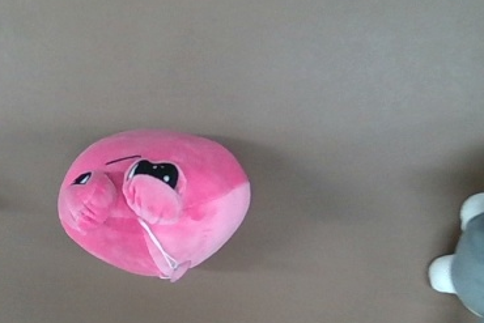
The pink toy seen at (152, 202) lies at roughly 39 cm from the camera.
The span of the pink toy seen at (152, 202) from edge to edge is 16 cm.
